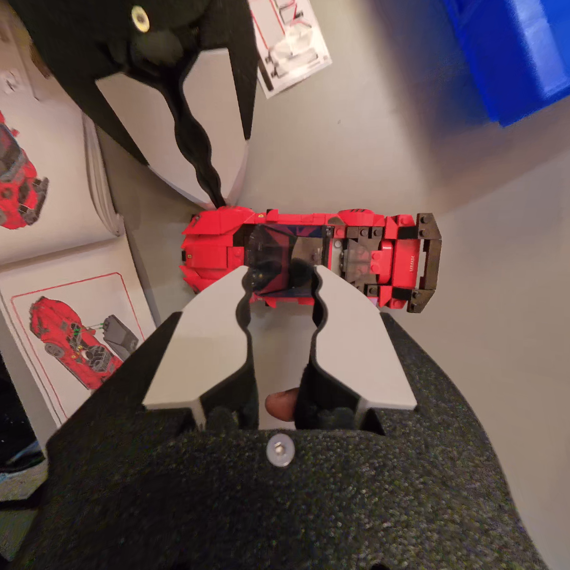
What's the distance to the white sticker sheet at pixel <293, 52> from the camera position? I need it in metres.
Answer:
roughly 0.172 m
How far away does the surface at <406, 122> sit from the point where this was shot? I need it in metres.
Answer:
roughly 0.178 m
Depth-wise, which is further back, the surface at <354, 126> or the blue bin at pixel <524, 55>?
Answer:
the surface at <354, 126>
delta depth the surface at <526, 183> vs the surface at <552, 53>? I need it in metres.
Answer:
roughly 0.064 m
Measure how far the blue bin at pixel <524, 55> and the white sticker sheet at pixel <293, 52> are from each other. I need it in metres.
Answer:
roughly 0.136 m
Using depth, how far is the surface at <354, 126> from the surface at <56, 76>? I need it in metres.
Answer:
roughly 0.172 m
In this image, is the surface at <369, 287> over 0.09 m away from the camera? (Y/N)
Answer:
Y
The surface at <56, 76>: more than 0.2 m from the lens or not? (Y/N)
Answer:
N
